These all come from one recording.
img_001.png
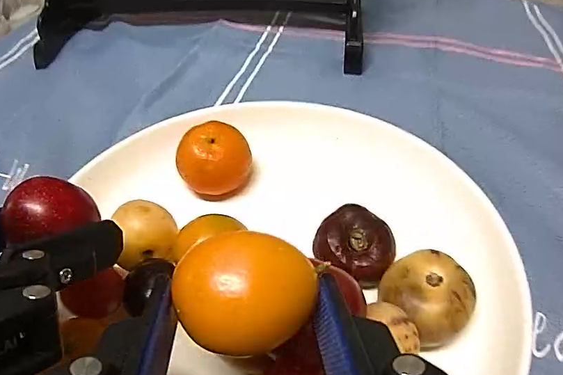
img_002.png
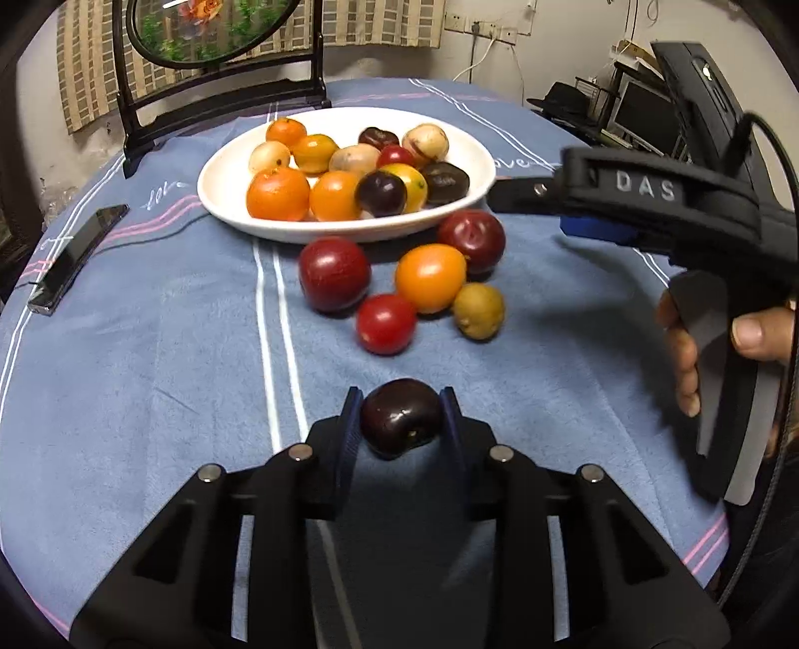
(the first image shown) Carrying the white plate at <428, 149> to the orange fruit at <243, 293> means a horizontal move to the left in the frame.
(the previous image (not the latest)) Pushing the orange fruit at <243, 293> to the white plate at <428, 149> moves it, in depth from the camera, farther
